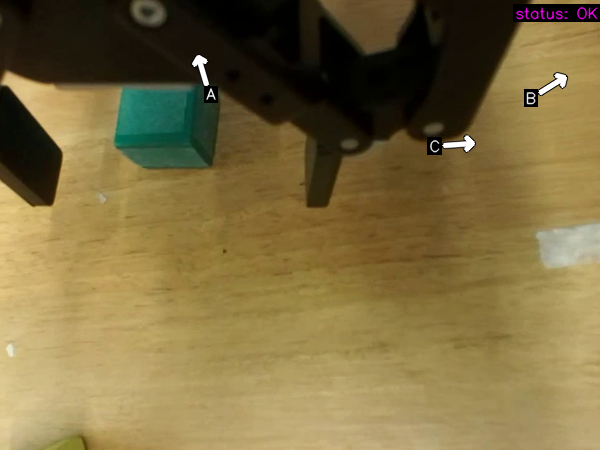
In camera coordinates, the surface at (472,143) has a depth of 17.3 cm.
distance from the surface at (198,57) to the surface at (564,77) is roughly 15.1 cm
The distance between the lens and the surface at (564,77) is 17.4 cm.
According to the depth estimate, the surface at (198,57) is 7.6 cm from the camera.
